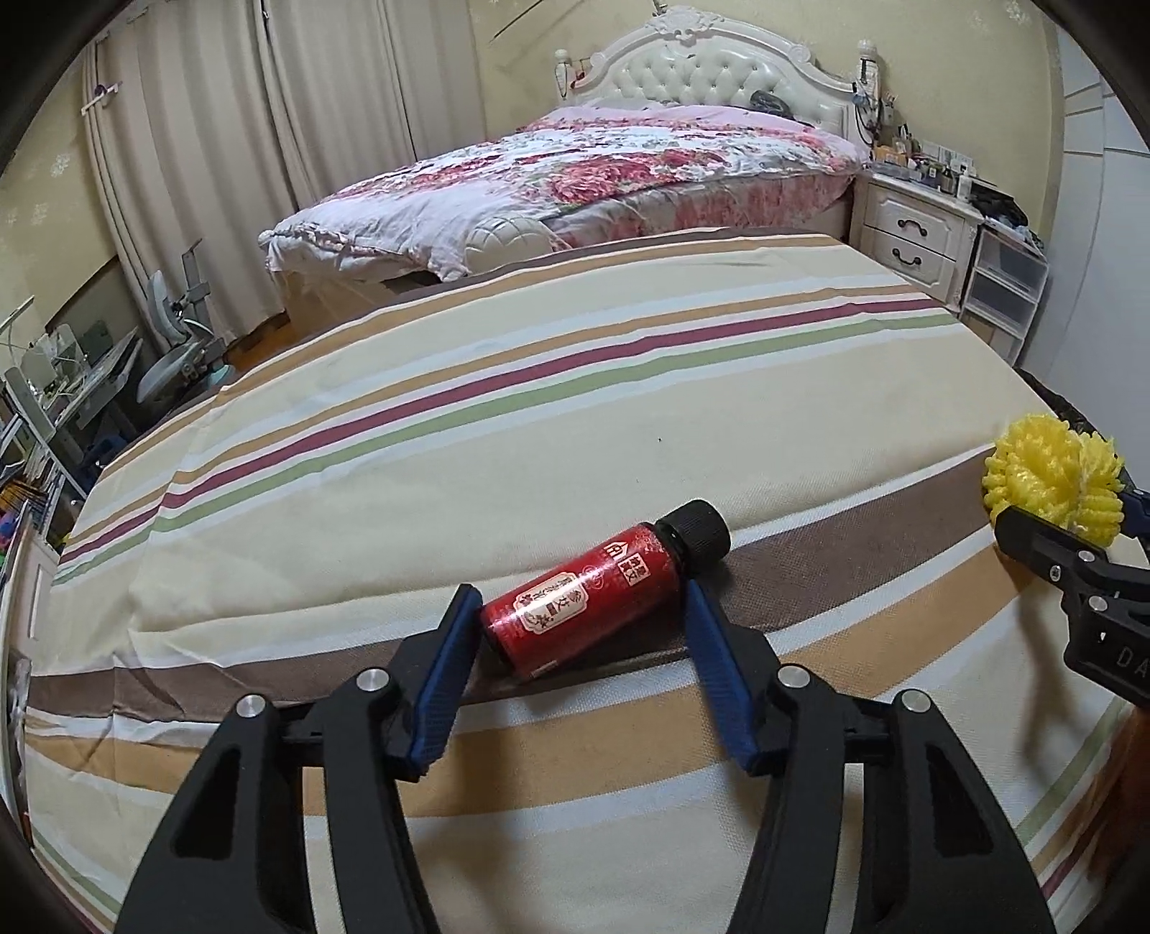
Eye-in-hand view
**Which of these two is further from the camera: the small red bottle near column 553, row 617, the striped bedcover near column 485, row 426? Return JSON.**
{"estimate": "striped bedcover"}

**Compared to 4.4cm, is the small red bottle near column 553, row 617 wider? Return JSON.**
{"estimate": false}

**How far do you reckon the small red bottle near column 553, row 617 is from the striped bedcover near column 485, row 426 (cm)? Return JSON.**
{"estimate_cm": 10.4}

